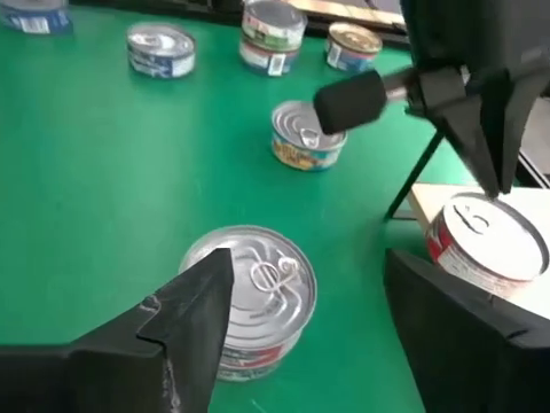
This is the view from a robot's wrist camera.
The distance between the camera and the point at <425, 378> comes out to eight centimetres.
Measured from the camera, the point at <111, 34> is fifty-two centimetres away.
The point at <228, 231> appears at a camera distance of twenty-five centimetres.
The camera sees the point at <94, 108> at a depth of forty-one centimetres.
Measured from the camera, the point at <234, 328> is twenty-one centimetres away.
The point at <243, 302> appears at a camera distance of twenty-three centimetres.
